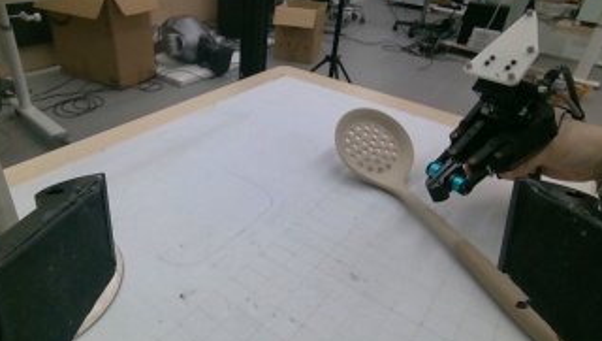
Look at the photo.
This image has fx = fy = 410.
[request] Which is further off, pixel (x=256, y=95) or pixel (x=465, y=125)?
[reply] pixel (x=256, y=95)
[request] Order pixel (x=475, y=23) and pixel (x=411, y=127) by distance to the camera: which is closest?
[reply] pixel (x=411, y=127)
[request] What is the direct line distance between pixel (x=465, y=125) and pixel (x=256, y=95)?
[reply] about 0.368 m
[request] please estimate depth for pixel (x=448, y=21)
[reply] about 3.620 m
[request] In the actual world, pixel (x=411, y=127) is how far from pixel (x=475, y=23)?
[reply] about 3.220 m
[request] depth of pixel (x=394, y=291)
[reply] about 0.353 m
